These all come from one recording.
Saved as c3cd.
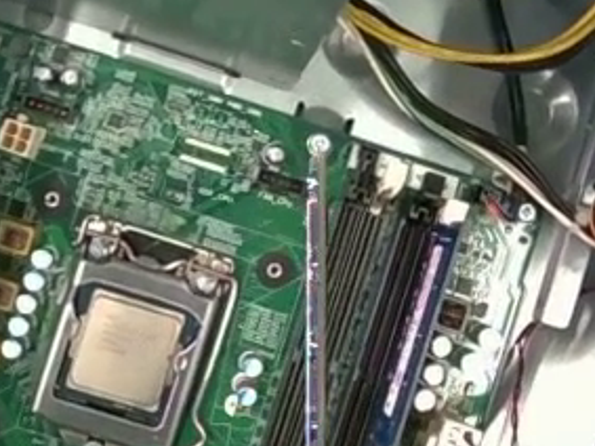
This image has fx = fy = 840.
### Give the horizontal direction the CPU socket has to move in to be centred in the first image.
Right.

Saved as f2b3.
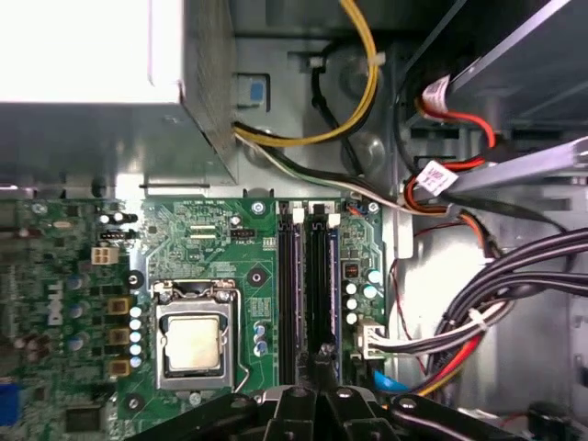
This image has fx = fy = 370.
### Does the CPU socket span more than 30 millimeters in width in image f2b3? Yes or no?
Yes.

